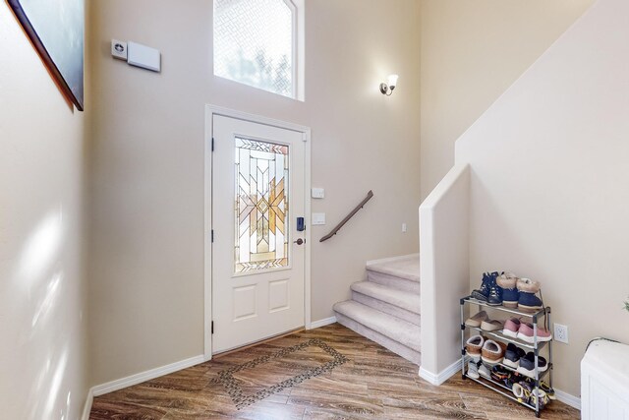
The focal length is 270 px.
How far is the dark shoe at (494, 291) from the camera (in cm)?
190.0
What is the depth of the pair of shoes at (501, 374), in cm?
191.5
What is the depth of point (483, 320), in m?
1.995
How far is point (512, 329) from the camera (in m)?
1.812
